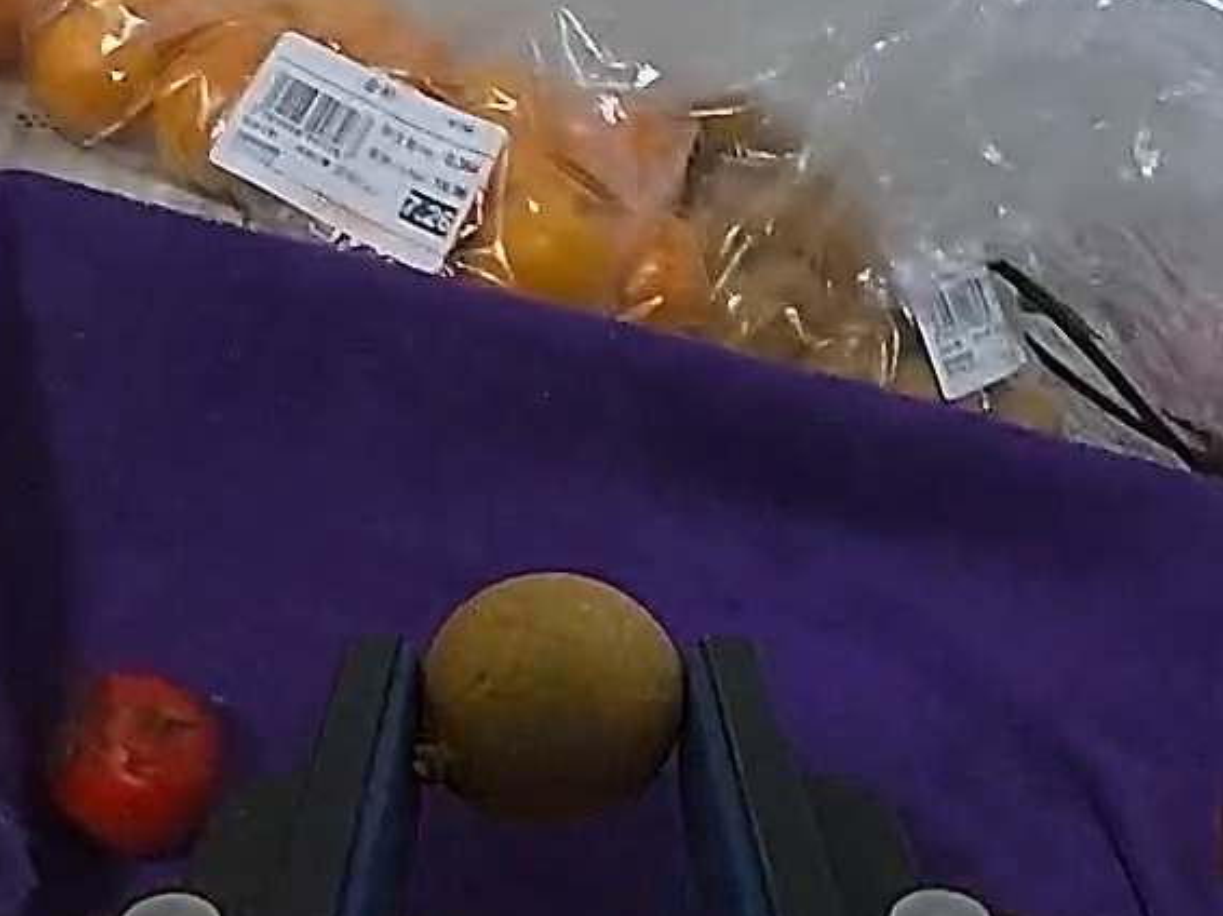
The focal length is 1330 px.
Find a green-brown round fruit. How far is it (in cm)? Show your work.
Pixel: (549, 672)
Endpoints: (424, 697), (681, 697)
Apparent span = 681 - 424 = 257 px
Actual span ≈ 2.2 cm
Depth = focal length * actual span / apparent span = 1330 * 2.2 / 257 = 11.4 cm
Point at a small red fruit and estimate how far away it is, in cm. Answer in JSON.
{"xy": [130, 772], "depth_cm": 15.3}
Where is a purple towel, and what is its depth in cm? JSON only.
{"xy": [93, 430], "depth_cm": 20.4}
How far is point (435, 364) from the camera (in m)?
0.235
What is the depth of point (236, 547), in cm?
20.9
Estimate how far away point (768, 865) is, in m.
0.085
